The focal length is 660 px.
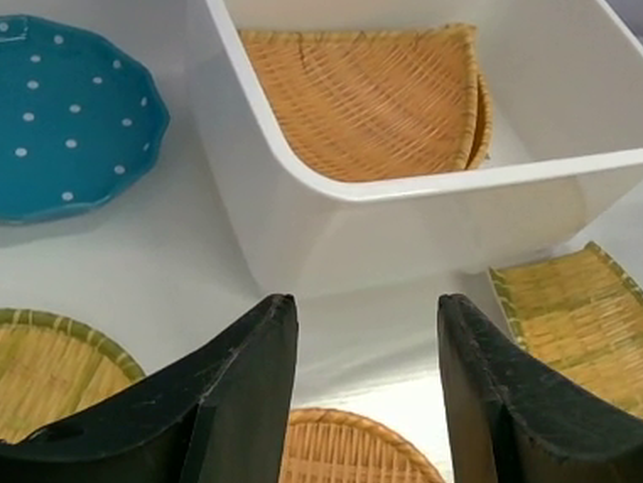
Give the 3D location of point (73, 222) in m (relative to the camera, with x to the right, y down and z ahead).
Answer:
(-0.168, -0.013, 0.469)

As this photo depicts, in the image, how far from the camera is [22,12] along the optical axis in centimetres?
57.4

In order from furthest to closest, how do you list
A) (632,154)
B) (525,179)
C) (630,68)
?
(630,68) > (632,154) > (525,179)

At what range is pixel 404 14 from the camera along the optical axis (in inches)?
23.47

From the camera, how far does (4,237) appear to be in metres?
0.449

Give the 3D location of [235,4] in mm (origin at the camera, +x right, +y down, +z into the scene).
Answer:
(-68, -188, 530)

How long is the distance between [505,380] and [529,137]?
1.827 feet

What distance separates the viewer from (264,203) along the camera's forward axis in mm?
387

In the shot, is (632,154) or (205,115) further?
(205,115)

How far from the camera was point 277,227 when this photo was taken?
0.386 metres

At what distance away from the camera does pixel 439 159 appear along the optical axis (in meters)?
0.525

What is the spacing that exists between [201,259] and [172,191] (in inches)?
2.43

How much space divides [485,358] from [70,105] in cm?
48.8

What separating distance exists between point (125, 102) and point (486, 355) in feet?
1.597

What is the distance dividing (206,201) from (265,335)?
400mm

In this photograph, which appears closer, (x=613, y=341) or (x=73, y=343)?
(x=73, y=343)

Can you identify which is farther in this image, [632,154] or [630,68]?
[630,68]

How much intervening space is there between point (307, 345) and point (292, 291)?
41 millimetres

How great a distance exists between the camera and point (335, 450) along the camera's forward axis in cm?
40.8

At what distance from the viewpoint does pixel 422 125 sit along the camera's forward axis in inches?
21.65

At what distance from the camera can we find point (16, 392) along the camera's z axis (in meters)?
0.385

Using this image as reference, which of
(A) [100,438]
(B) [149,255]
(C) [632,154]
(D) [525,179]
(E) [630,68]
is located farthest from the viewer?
(E) [630,68]

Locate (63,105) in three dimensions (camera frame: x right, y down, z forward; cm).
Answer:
(-19.4, -10.3, 51.8)
